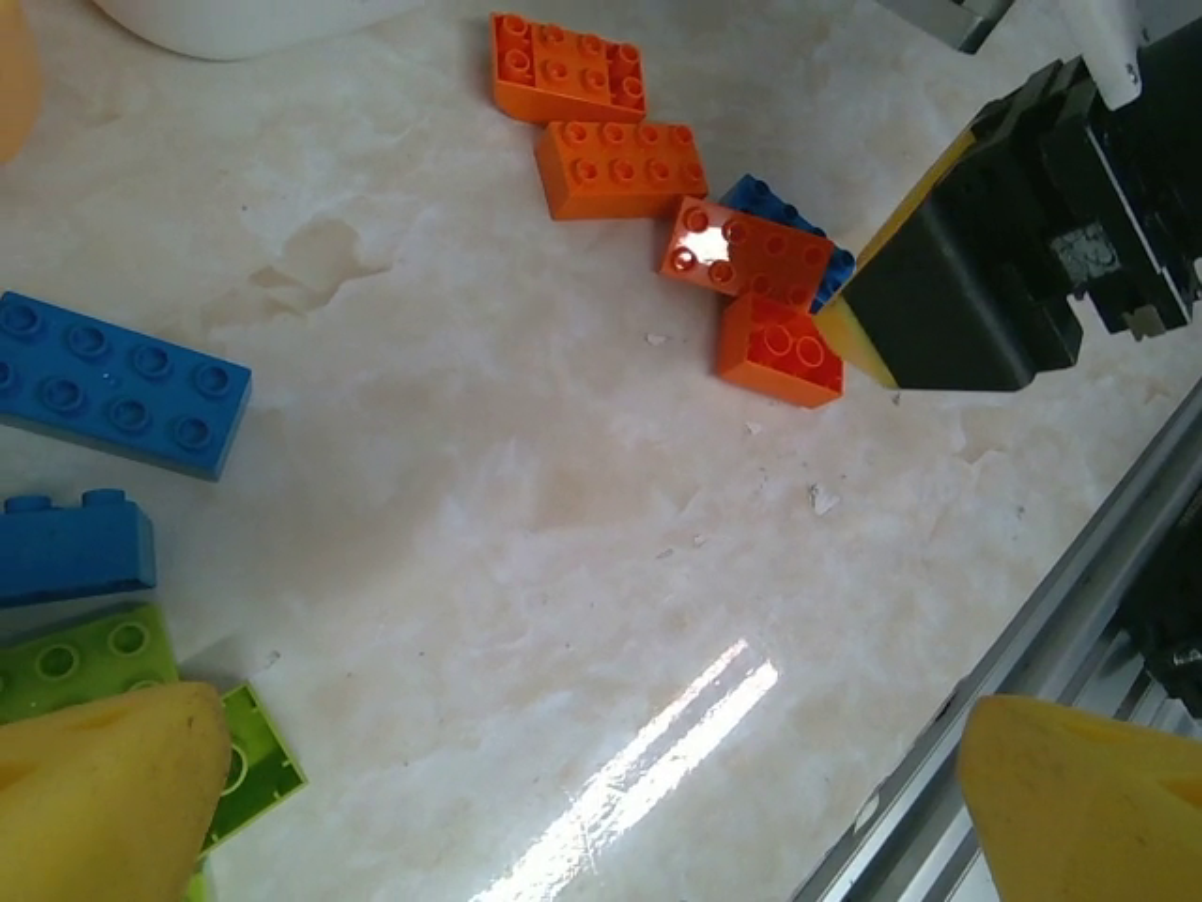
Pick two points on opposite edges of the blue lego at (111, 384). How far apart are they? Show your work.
Physical span ≈ 3.3 cm
Opposite edges: (92, 445), (129, 331)
Span in pixels = √((129 − 92)² + (445 − 331)²) = 120 px
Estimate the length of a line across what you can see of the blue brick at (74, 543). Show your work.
Physical span ≈ 2.1 cm
Opposite edges: (71, 511), (79, 597)
Span in pixels = √((79 − 71)² + (597 − 511)²) = 86 px
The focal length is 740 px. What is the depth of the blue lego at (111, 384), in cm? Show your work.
Distance = focal length × physical span / span in pixels = 740 × 3.3 / 120 = 20.4 cm
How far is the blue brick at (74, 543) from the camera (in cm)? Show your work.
Distance = focal length × physical span / span in pixels = 740 × 2.1 / 86 = 18.1 cm
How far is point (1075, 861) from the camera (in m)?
0.073
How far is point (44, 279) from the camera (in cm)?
21.5
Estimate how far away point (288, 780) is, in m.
0.190
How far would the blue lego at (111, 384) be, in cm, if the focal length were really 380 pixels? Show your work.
Distance = focal length × physical span / span in pixels = 380 × 3.3 / 120 = 10.4 cm
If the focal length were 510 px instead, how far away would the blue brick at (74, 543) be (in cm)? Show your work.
Distance = focal length × physical span / span in pixels = 510 × 2.1 / 86 = 12.5 cm
